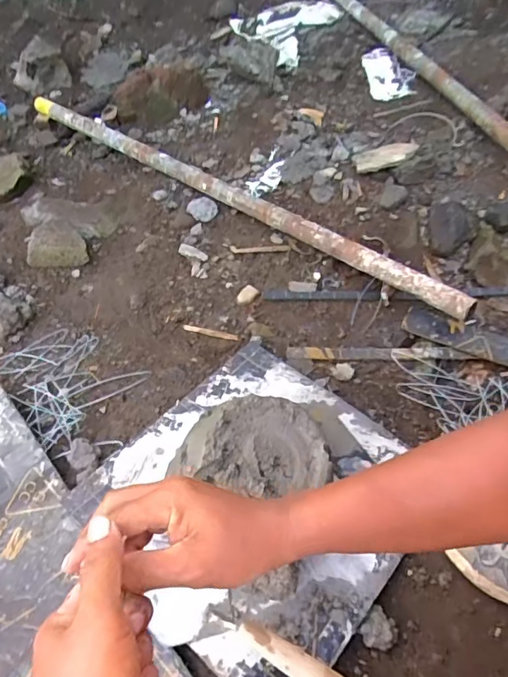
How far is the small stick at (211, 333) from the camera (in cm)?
102.6
